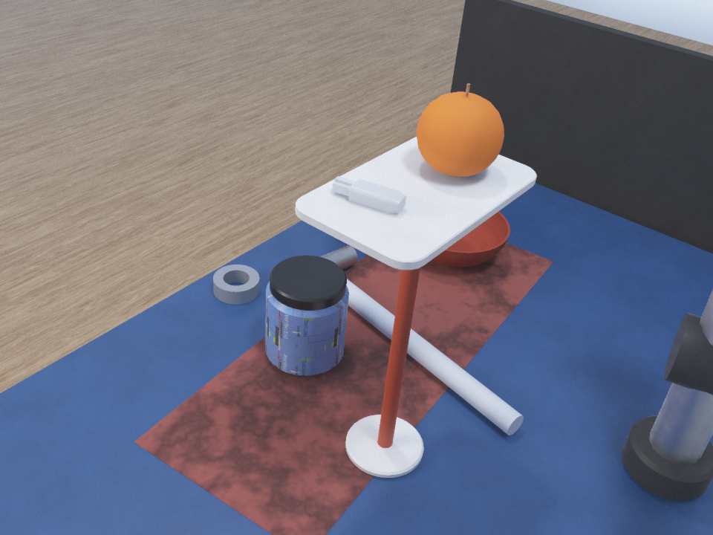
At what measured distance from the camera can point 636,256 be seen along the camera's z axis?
107.4cm

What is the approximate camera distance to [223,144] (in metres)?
3.109

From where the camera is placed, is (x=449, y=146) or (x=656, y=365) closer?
(x=449, y=146)

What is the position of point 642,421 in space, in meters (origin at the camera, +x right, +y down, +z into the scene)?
(0.287, 0.155, 0.761)

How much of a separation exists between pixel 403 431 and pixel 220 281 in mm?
305

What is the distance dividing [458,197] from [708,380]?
283mm

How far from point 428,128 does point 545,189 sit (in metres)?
0.694

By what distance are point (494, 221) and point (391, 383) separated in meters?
0.431

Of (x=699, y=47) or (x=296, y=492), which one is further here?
(x=699, y=47)

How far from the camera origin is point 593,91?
1.152 m

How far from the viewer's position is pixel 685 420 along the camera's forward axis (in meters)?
0.692

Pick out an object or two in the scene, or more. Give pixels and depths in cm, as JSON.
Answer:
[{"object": "hammer", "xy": [429, 353], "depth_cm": 83.5}]

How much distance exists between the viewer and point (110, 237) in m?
2.507

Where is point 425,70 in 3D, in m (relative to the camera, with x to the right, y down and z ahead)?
(0.365, -1.037, 3.975)

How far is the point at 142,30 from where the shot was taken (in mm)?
4127

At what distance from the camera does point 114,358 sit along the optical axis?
0.824 m

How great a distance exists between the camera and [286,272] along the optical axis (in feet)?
2.614
